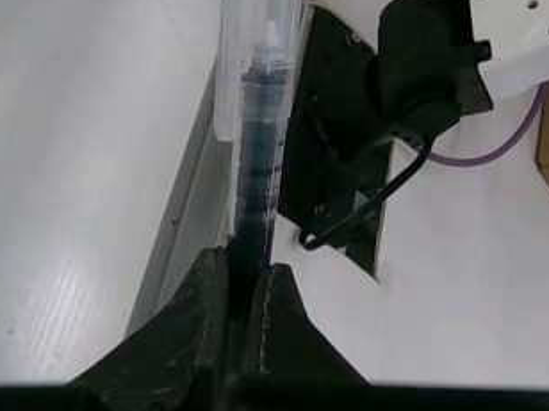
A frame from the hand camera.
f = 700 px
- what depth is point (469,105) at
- Approximately 45.1 cm
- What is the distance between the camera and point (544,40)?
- Approximately 40.6 cm
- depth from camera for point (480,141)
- Approximately 72.7 cm
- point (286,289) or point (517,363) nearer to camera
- Point (286,289)
